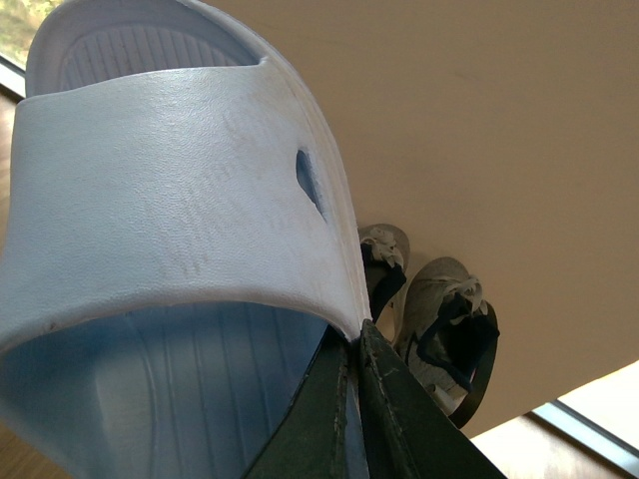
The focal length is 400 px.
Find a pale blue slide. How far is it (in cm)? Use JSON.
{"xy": [181, 264], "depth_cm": 7.1}
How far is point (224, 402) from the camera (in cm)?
13.9
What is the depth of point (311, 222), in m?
0.093
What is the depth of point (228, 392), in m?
0.140
